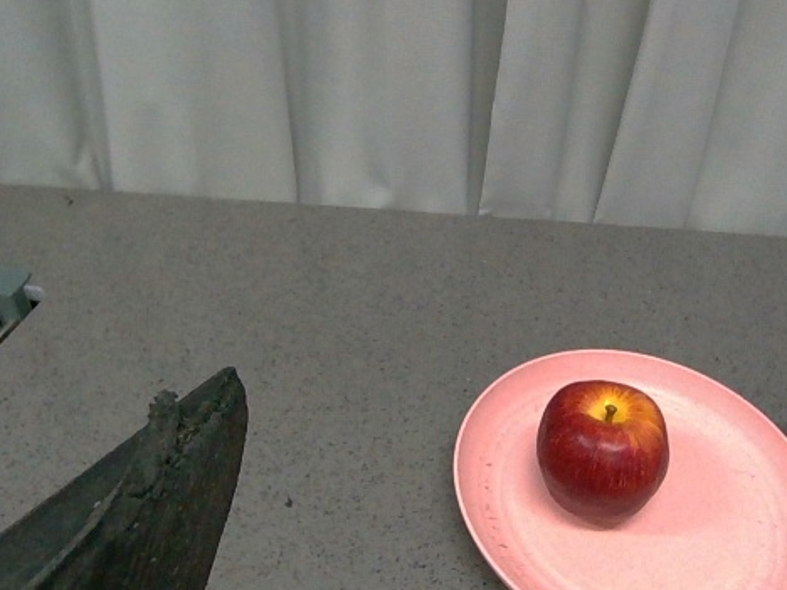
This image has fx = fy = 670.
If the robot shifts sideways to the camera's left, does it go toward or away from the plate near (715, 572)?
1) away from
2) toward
1) away from
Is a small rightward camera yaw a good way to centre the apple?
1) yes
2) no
1) yes
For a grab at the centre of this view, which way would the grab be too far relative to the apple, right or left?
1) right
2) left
2) left
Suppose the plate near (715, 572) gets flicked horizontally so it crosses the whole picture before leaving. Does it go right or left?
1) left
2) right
1) left
